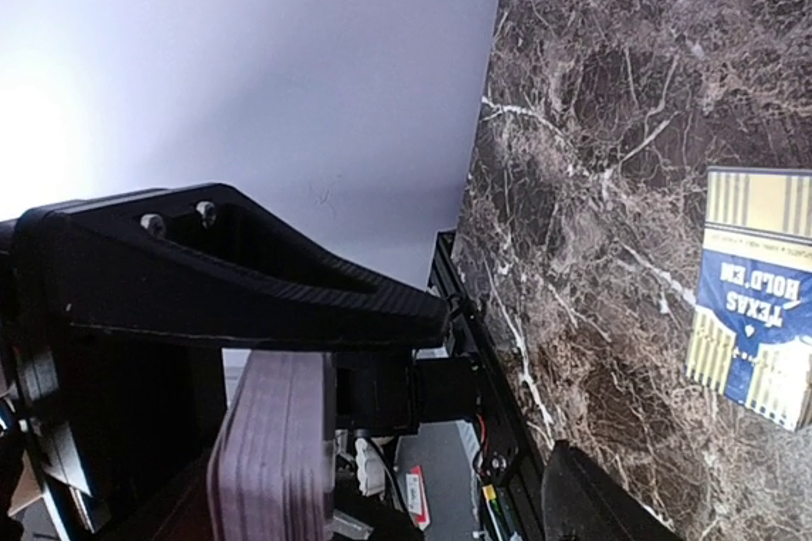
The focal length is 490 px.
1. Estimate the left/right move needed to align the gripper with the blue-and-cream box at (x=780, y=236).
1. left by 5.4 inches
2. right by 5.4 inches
2
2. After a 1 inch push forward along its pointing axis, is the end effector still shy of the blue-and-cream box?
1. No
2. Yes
2
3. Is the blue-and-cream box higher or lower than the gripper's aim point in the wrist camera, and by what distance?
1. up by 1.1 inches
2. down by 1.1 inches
1
